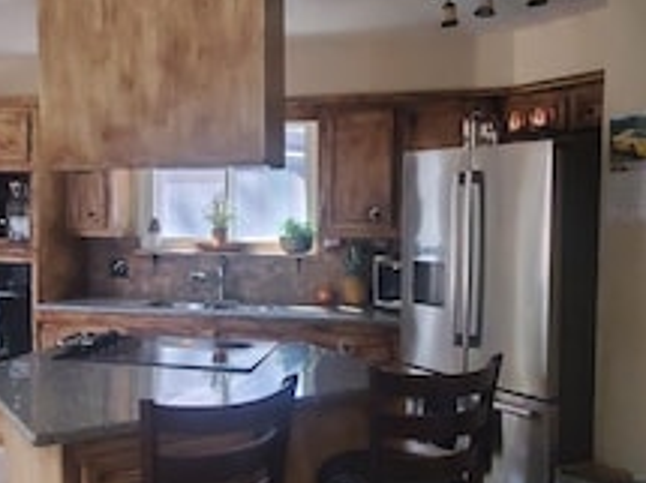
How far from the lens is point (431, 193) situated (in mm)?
4062

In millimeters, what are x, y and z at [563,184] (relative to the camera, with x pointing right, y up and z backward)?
(1015, 242, -3613)

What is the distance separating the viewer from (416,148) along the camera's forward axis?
4.69 meters

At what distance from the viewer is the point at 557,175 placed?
355 cm

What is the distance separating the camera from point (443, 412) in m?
2.39

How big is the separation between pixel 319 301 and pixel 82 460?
2770mm

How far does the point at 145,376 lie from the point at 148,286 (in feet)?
8.68

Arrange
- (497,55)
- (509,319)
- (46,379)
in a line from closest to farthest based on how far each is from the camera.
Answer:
(46,379) → (509,319) → (497,55)

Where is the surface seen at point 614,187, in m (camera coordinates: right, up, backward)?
(1.23, 0.23, -3.61)

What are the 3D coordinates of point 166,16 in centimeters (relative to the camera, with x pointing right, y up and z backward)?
(-59, 84, -307)

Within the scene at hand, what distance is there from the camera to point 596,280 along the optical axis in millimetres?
3775

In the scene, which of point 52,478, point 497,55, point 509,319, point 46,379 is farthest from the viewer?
point 497,55

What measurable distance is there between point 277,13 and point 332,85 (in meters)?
1.88

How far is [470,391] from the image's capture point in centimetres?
240

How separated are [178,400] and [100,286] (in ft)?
10.4

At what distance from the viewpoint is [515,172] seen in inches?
144

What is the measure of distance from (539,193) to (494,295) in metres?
0.50

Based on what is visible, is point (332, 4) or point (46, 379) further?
point (332, 4)

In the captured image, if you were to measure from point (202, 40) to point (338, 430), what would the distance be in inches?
58.3

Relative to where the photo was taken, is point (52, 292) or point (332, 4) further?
point (52, 292)

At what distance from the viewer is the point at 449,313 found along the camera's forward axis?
3.94 meters

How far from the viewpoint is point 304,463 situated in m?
2.81

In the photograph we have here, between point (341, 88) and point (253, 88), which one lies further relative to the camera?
point (341, 88)
